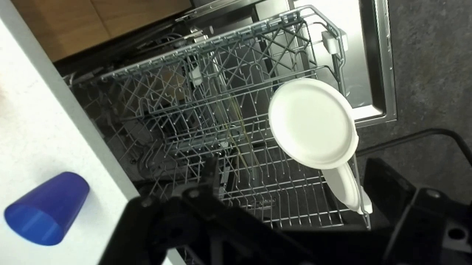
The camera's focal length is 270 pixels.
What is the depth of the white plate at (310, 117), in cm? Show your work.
Real size: about 17.5 cm
Edges: (301, 78), (322, 169)
Size in pixels = sqrt((322 - 301)^2 + (169 - 78)^2) = 93 px
Distance from the camera = focal length * real size / size in pixels = 270 * 17.5 / 93 = 50.8 cm
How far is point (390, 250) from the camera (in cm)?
7.5
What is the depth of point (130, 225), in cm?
9.5
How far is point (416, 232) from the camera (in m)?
0.084
